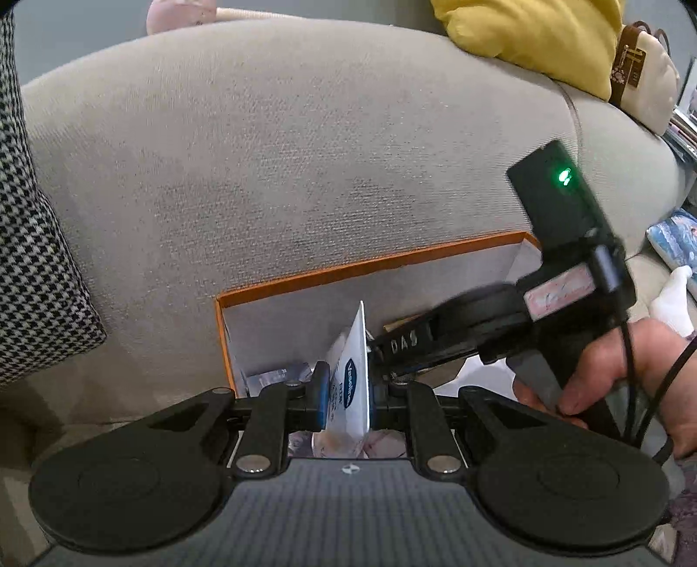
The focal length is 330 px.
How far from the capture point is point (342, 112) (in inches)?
8.03

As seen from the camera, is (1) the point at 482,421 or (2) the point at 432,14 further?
(2) the point at 432,14

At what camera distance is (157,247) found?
0.186m

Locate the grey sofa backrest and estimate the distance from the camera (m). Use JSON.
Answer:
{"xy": [283, 152], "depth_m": 0.199}

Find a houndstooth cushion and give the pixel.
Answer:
(31, 240)

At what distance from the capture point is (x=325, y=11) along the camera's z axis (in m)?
0.282

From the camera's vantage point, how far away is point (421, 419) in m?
0.079

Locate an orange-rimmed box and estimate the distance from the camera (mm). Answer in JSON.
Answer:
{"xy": [348, 268], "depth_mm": 232}

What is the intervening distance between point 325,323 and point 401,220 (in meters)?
0.102

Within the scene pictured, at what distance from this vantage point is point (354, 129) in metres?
0.212

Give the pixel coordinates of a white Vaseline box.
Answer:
(355, 371)

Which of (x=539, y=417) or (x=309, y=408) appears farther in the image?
(x=309, y=408)

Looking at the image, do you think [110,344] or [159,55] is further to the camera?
[110,344]

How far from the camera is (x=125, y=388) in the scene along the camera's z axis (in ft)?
0.721

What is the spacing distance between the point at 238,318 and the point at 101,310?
104mm

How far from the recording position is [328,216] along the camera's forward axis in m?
0.228

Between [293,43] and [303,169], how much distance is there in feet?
0.315

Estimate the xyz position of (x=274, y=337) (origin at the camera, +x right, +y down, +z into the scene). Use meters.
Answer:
(-0.057, 0.036, 0.244)

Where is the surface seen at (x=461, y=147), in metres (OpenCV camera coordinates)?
(0.097, -0.123, 0.252)

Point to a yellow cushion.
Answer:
(544, 34)

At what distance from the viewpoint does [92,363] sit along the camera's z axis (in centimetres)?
19.4

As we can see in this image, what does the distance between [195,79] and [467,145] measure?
22.1 cm

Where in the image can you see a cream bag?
(644, 73)
